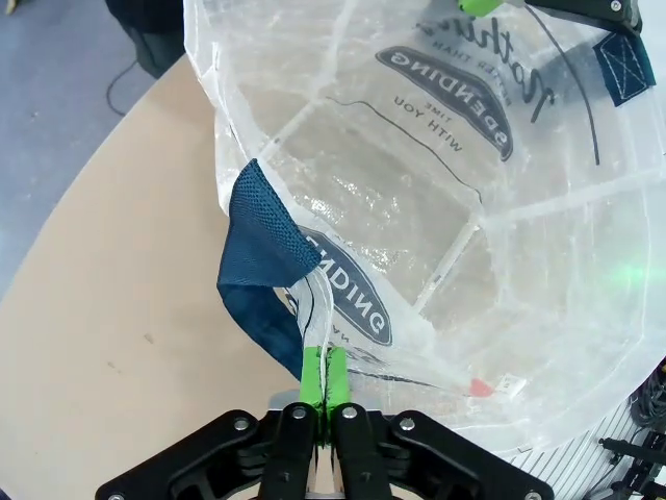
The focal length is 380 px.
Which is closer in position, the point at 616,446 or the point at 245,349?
the point at 245,349

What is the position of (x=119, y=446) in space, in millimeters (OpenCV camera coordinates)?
(-243, 217, 342)

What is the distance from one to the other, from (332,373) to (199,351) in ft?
0.936

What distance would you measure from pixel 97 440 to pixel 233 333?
0.720 feet

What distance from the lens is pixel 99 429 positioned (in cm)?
34.0

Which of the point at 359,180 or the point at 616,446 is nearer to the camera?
the point at 359,180

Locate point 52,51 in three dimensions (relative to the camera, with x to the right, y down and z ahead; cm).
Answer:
(-129.7, -94.2, 120.4)

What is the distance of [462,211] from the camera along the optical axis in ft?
1.314

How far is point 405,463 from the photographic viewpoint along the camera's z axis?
0.306ft

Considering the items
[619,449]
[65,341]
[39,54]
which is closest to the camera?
[65,341]

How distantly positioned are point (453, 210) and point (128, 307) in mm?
367

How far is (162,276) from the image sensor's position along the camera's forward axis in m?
0.366

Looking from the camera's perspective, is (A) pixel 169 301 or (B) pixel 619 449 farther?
(B) pixel 619 449

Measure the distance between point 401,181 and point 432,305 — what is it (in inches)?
5.34

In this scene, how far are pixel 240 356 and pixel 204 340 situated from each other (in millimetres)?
41

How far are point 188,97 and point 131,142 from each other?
3.26 inches

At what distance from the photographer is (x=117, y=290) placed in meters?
0.358

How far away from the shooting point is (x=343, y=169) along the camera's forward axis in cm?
39.1

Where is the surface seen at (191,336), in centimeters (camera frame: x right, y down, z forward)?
(-14.5, 8.4, 36.5)

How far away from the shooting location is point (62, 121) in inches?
47.14

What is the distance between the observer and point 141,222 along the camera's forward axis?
1.203 feet

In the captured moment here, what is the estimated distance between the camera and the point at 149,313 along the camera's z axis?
361mm

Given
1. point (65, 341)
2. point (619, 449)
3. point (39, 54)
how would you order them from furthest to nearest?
point (39, 54), point (619, 449), point (65, 341)
